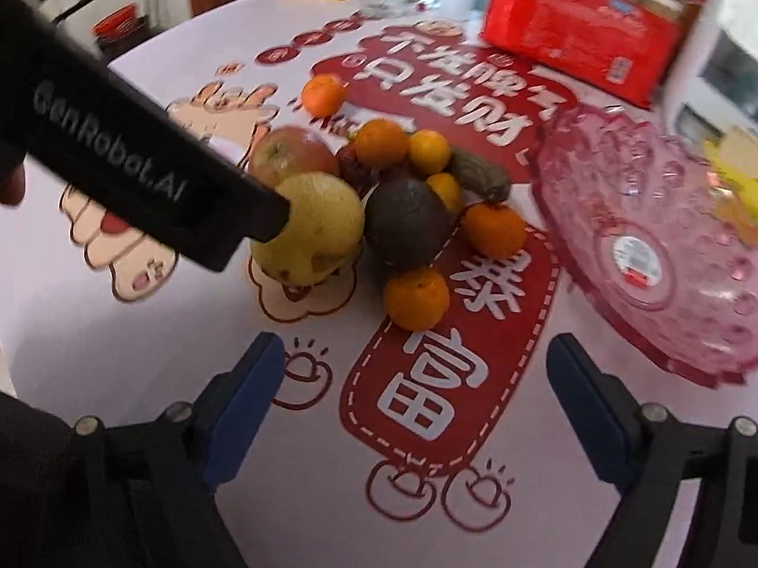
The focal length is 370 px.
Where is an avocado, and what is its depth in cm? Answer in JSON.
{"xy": [409, 222], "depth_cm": 20.7}
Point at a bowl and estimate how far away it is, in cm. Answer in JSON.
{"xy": [621, 195], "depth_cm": 32.0}
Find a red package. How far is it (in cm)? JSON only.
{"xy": [545, 15], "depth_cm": 42.7}
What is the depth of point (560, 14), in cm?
41.8
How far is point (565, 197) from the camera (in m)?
0.283
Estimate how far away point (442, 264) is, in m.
0.261
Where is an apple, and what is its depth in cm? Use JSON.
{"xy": [287, 152], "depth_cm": 23.3}
